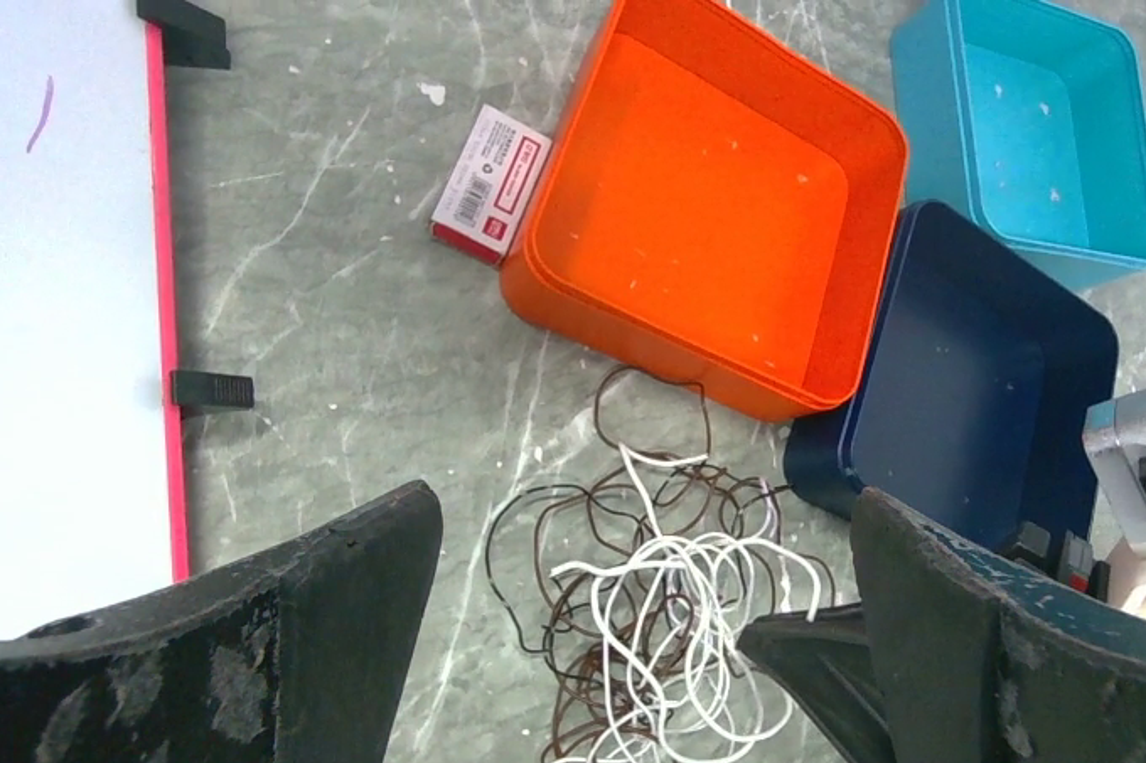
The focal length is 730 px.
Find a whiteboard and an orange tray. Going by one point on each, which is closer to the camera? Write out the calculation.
Whiteboard: pixel (66, 529), depth ≈ 24.3 cm
Orange tray: pixel (696, 260), depth ≈ 41.2 cm
Compare the depths: 24.3 < 41.2
Closer: whiteboard
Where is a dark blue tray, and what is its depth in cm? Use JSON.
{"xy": [954, 433], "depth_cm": 47.5}
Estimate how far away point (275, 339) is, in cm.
31.8
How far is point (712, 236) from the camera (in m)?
0.42
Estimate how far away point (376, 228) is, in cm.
34.3
